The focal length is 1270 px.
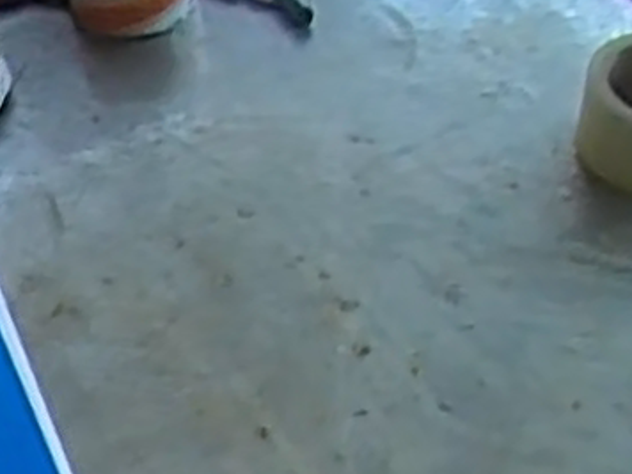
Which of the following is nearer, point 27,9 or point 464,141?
point 464,141

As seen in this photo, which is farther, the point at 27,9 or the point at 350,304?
the point at 27,9

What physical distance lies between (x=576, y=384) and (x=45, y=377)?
254 mm

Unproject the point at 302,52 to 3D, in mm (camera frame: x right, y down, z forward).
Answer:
(-8, -117, 800)

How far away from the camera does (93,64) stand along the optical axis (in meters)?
0.793

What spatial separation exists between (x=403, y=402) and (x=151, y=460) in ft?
0.394

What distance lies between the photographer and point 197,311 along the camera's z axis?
639 mm

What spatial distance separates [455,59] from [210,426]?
0.321 meters

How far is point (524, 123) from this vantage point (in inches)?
29.33

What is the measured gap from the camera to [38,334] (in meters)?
0.631

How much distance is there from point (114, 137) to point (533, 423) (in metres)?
0.301

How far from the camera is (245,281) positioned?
65.2 centimetres

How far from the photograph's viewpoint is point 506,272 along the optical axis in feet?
2.177

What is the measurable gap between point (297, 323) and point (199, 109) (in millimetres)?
186

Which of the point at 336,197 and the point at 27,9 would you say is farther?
the point at 27,9

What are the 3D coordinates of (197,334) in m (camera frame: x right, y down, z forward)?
(-0.058, 0.048, 0.627)

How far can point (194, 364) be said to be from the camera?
61.3cm

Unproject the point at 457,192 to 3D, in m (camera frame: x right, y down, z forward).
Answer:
(0.078, -0.024, 0.700)

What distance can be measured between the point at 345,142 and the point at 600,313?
0.185m

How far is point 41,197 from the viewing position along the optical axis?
0.703 m

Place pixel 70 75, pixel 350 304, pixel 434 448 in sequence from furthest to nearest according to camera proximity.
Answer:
1. pixel 70 75
2. pixel 350 304
3. pixel 434 448

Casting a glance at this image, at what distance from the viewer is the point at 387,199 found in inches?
27.60

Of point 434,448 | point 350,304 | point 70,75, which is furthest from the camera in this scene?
point 70,75
